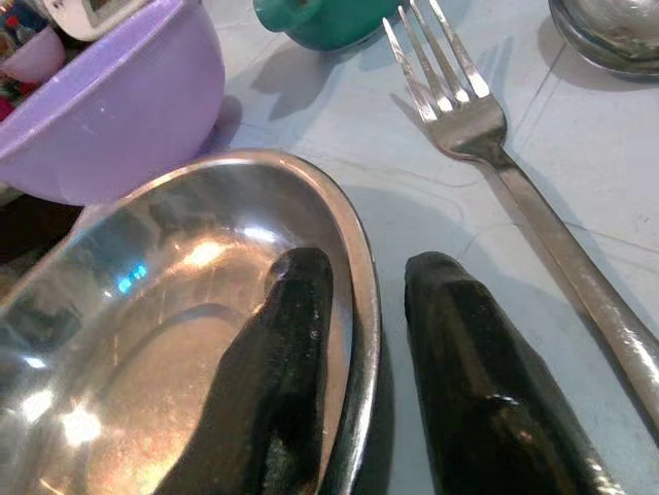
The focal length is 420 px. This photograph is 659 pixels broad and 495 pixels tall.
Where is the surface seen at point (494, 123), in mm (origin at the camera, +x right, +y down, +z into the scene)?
(52, -37, 133)

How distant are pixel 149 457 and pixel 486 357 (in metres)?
0.12

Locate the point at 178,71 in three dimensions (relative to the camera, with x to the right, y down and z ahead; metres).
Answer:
(-0.069, -0.076, 0.188)

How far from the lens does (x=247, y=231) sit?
16.7 centimetres

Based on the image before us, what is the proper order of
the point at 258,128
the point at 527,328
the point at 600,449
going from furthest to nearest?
the point at 258,128 > the point at 527,328 > the point at 600,449

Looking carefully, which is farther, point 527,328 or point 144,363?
point 144,363

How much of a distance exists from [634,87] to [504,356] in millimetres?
103

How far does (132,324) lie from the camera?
17.3cm

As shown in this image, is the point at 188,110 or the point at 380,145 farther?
the point at 188,110

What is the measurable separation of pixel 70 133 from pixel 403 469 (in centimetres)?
17.1

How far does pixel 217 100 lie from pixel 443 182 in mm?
142

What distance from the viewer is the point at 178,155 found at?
0.20 meters

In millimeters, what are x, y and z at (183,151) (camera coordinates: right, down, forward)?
(-73, -44, 206)

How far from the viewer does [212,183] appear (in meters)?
0.16

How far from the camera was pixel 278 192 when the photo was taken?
0.15 metres

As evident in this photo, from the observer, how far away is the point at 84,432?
0.494 ft

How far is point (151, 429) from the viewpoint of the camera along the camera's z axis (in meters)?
0.14

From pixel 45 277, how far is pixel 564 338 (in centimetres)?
18.4

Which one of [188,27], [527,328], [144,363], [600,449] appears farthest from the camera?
[188,27]

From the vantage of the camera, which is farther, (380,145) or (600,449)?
(380,145)

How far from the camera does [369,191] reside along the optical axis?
0.15m

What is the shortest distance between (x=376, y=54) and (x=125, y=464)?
199 mm

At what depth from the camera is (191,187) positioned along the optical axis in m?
0.17
